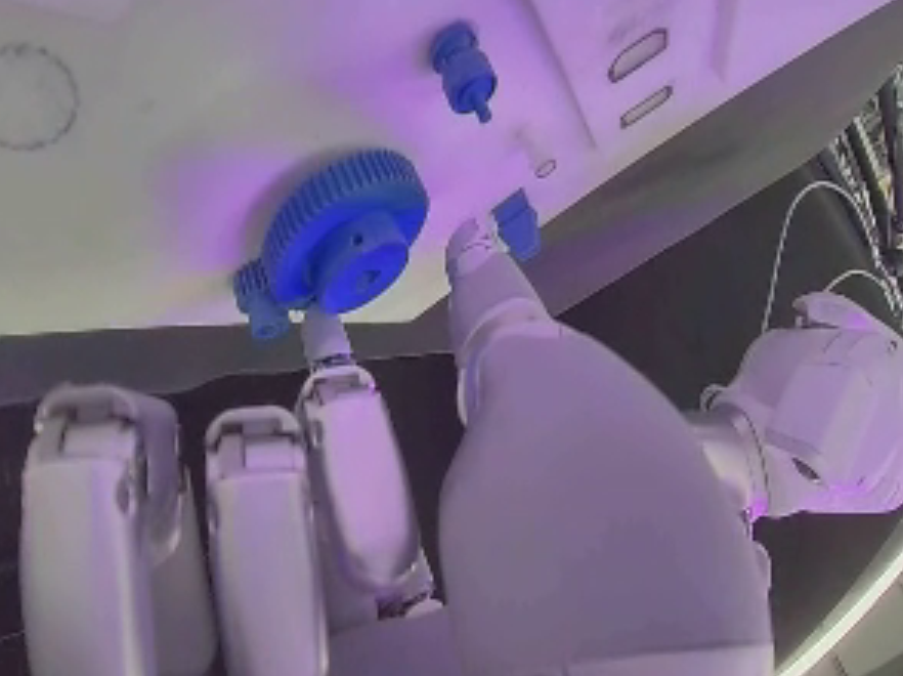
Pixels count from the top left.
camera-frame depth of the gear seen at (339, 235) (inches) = 5.0
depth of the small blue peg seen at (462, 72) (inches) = 3.8
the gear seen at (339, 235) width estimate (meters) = 0.042
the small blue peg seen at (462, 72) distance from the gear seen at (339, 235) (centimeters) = 5.6
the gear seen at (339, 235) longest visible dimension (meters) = 0.058
